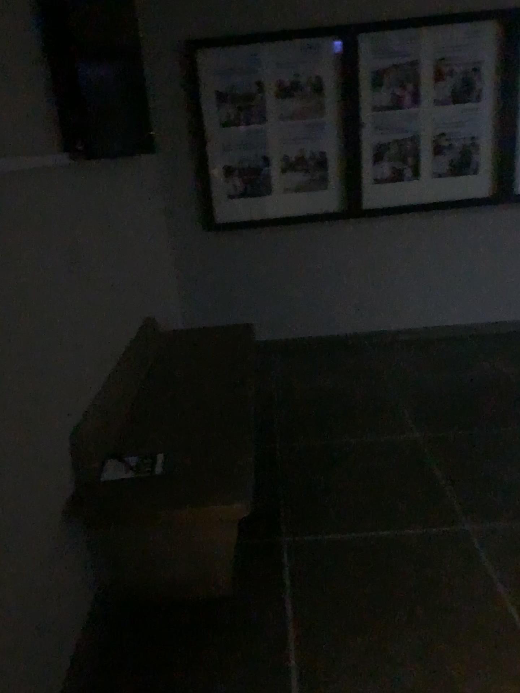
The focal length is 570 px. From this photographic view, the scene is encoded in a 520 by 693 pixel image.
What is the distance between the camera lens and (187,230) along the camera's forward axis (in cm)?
383

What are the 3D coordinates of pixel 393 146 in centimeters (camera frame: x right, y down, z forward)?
(86, -123, 367)

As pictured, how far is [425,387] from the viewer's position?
3.26 m

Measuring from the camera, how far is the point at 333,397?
10.6ft

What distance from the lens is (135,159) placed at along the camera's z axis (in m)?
3.18

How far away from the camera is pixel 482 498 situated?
7.43 ft

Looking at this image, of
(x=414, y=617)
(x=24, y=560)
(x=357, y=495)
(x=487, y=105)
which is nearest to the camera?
(x=24, y=560)

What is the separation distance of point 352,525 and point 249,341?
111 cm

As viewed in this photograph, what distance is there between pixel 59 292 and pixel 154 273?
1549 mm

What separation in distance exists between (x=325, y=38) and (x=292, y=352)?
197cm

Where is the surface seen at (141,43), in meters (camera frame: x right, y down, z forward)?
(-0.70, -1.76, 3.42)

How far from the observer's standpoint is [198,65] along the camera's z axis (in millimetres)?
3486

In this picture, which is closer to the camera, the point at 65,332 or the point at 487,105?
the point at 65,332

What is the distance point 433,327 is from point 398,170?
1.11 meters

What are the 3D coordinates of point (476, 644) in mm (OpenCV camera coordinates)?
(622, 873, 1642)

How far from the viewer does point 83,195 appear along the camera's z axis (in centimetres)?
221

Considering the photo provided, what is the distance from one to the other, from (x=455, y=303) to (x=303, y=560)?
8.34ft

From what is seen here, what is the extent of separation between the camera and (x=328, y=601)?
6.03 feet

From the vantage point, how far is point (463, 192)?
12.3 feet

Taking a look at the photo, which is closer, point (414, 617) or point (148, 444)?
point (414, 617)

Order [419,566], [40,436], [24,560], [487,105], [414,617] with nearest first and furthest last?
[24,560] → [40,436] → [414,617] → [419,566] → [487,105]

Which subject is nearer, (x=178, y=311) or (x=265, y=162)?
(x=265, y=162)

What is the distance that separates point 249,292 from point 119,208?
141 cm
